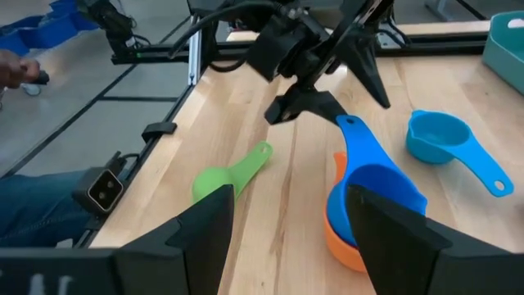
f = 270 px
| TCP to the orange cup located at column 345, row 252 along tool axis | 0.093m. |
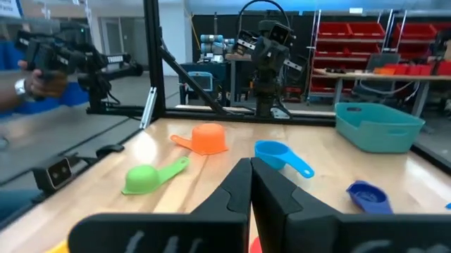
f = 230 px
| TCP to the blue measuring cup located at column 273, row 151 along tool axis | 0.328m. |
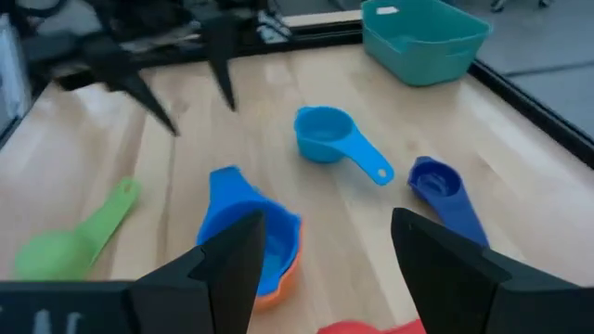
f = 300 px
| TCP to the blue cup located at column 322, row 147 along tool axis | 0.229m. |
